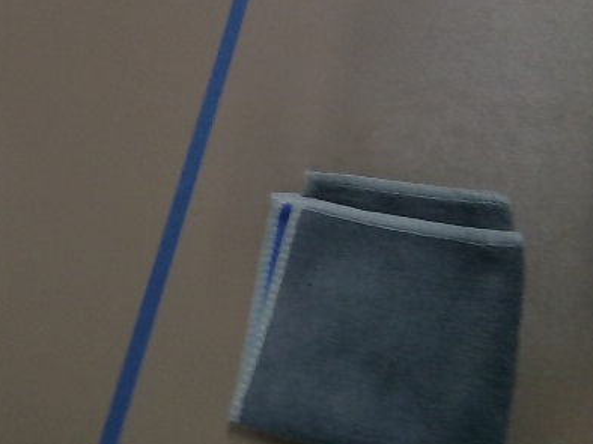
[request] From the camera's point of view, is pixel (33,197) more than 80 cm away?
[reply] nope
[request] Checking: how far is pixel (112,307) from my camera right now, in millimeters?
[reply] 368 mm
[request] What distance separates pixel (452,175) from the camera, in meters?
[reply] 0.360 m
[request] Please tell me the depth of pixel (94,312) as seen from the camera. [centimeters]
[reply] 36.8 cm
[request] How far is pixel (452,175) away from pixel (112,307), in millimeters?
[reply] 191 mm
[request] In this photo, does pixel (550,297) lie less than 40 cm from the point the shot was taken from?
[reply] yep
